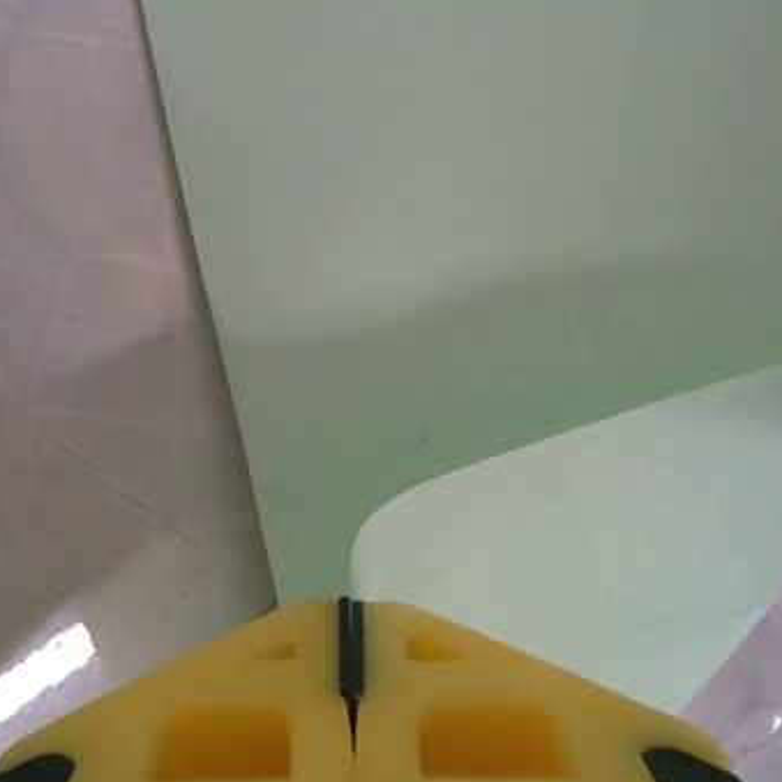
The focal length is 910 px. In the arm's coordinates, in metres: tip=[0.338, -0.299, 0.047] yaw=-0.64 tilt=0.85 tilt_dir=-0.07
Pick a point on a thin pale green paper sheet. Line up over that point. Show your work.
Thin pale green paper sheet: at (587, 72)
Going straight down, the gripper lands at: (201, 589)
Gap right in the picture ≈ 0.072 m
Gap up in the picture ≈ 0.074 m
Picture right, in the arm's axes = (cos(yaw), sin(yaw)) = (cos(-0.64), sin(-0.64)) = (0.802, -0.597)
Picture up, in the arm's axes = (-sin(yaw), cos(yaw)) = (0.597, 0.802)
Move = gap right * picture right + gap up * picture up = 0.072 * (0.802, -0.597) + 0.074 * (0.597, 0.802) = (0.102, 0.016) m
New position = tip + move = (0.338, -0.299) + (0.102, 0.016) = (0.440, -0.283) m
Length of the move = sqrt(0.102^2 + 0.016^2) = 0.103 m
Lined up before the move (within 0.02 m)? 0.103 >= 0.02, so no
